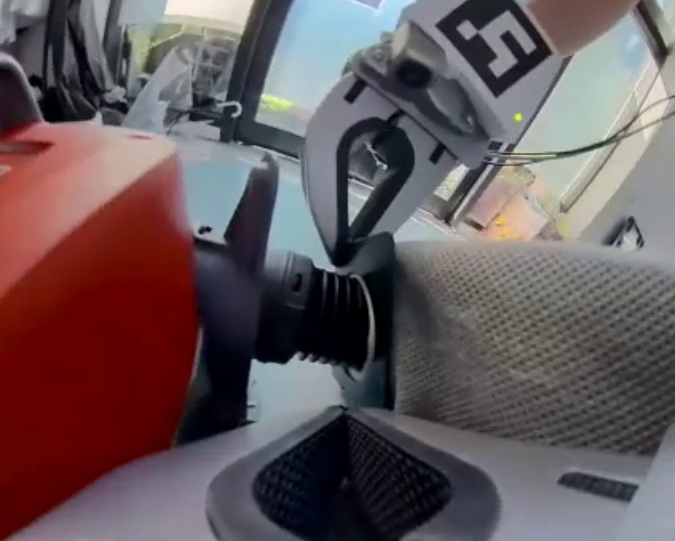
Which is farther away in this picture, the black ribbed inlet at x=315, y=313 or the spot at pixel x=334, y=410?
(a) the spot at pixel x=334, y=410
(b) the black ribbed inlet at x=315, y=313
b
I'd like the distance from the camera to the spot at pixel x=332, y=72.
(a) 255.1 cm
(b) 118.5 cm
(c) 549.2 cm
b
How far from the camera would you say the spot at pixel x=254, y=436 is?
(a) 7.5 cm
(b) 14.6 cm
a
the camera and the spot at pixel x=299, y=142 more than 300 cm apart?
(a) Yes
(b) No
b
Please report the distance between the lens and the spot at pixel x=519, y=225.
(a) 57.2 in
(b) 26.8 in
a
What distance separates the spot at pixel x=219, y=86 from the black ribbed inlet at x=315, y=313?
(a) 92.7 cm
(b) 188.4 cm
b
